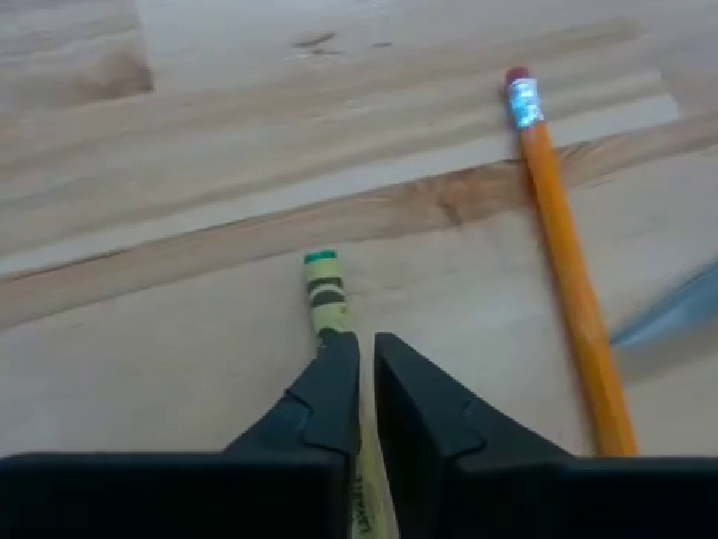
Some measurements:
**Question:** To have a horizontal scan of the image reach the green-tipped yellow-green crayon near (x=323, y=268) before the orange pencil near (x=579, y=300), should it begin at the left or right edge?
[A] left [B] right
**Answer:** A

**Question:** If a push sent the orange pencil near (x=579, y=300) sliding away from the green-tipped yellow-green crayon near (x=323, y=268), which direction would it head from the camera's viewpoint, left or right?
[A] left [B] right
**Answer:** B

